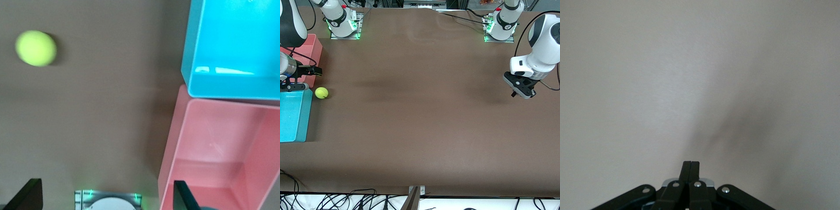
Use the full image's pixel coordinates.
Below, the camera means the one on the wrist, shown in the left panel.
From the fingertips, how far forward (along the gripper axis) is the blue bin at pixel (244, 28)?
28.7 centimeters
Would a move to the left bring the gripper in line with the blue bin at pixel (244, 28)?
no
